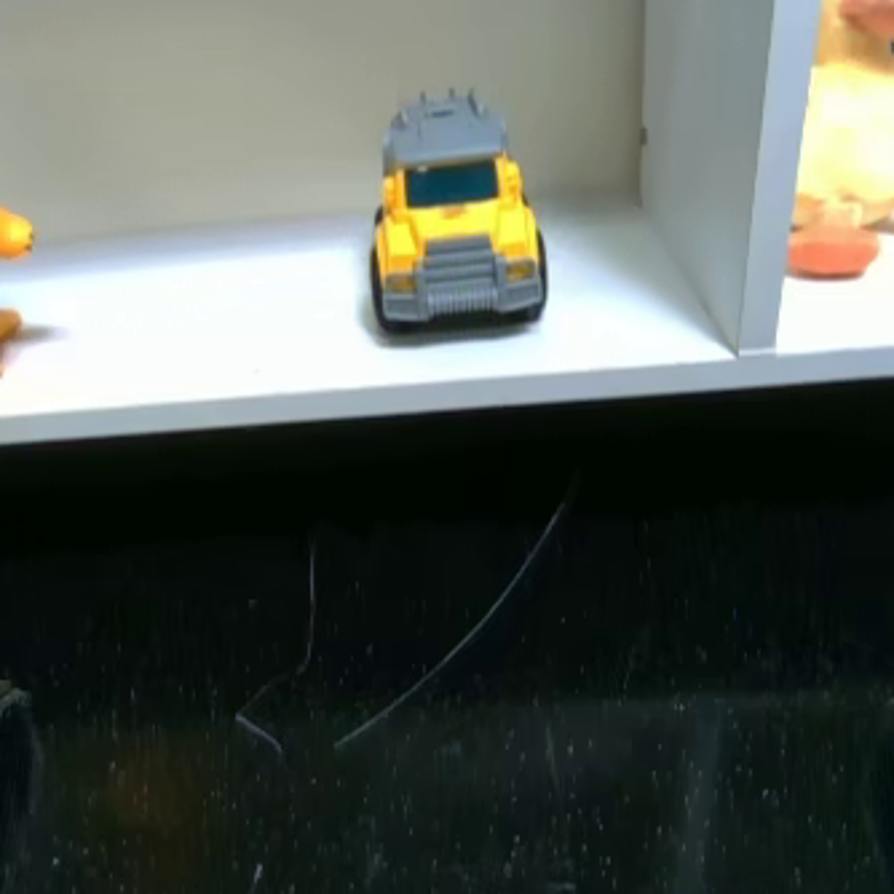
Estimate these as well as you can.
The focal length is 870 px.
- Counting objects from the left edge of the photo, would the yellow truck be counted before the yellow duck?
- Yes.
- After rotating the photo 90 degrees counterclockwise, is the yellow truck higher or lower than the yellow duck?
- Lower.
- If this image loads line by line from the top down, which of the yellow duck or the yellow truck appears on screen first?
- The yellow duck.
